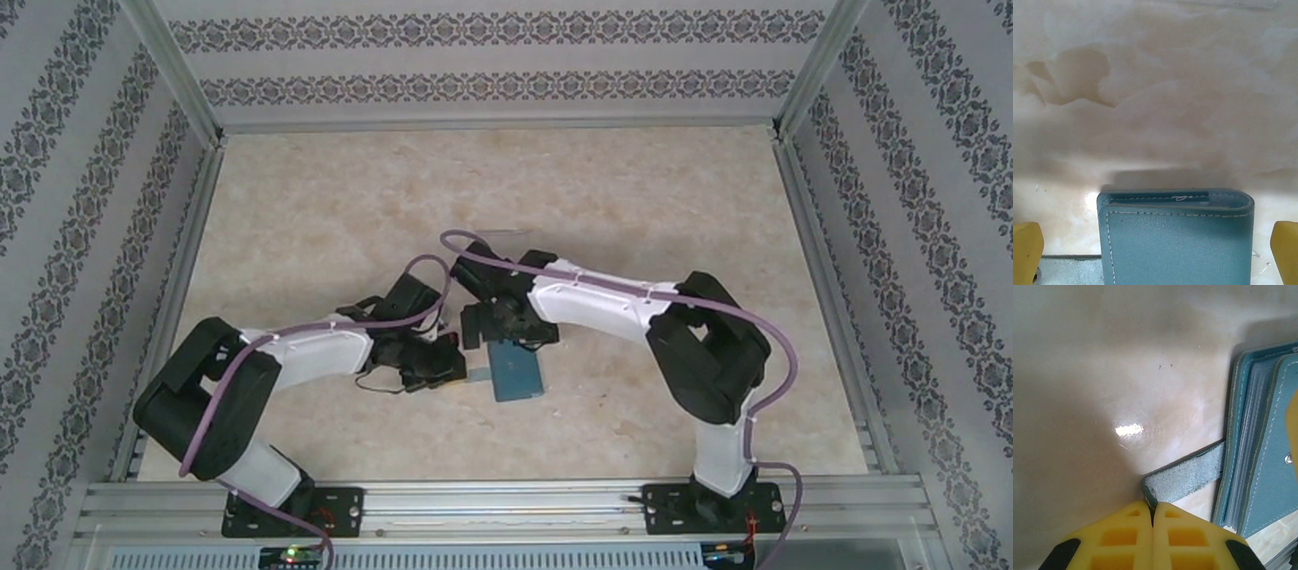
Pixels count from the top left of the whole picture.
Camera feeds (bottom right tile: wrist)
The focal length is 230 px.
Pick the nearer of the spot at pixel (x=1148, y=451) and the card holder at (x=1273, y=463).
The spot at pixel (x=1148, y=451)
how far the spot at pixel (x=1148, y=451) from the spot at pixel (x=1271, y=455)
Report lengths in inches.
2.3in
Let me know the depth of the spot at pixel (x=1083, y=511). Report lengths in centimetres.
8.1cm
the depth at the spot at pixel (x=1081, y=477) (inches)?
3.0in
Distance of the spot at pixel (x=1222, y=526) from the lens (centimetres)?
13.4cm
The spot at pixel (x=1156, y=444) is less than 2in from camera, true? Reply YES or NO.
NO
